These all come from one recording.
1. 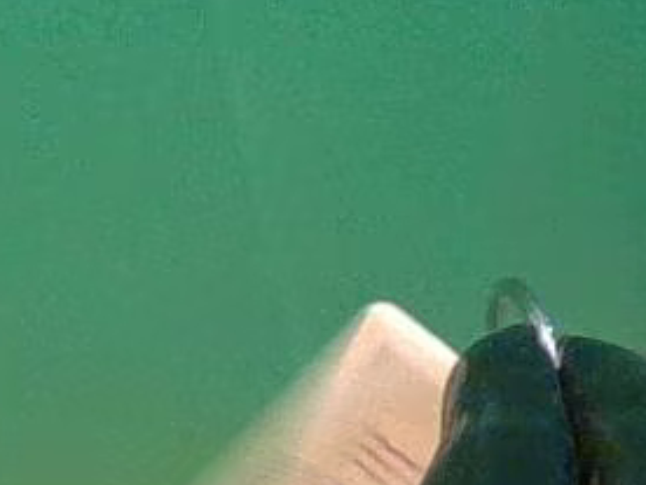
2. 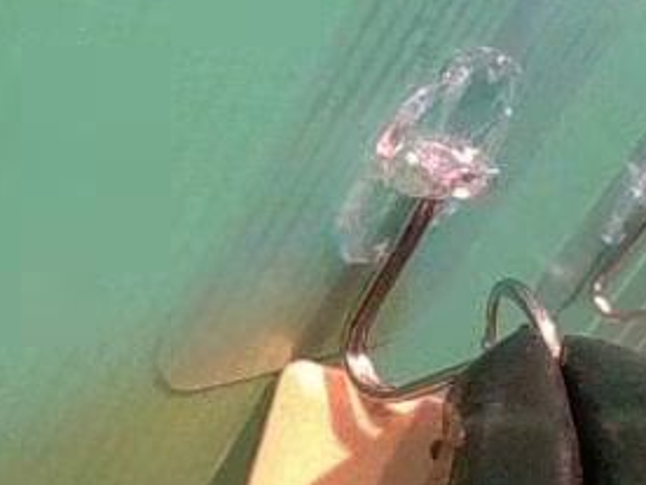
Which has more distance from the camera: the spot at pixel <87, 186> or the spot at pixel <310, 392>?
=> spot at pixel <310, 392>
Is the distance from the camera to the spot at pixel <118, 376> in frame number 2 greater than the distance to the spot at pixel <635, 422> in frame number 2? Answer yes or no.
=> Yes.
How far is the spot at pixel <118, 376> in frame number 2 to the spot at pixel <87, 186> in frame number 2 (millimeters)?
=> 24
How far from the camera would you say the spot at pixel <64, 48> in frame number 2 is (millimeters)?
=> 71
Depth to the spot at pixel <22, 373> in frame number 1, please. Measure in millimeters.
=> 200
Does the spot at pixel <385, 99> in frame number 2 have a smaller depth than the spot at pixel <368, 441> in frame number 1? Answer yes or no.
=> Yes.
